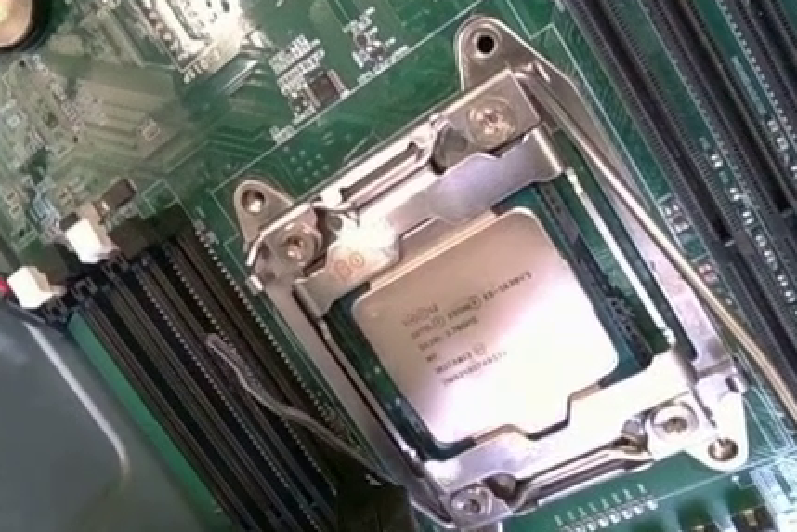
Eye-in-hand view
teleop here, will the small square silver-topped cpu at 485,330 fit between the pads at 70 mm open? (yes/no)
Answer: Yes.
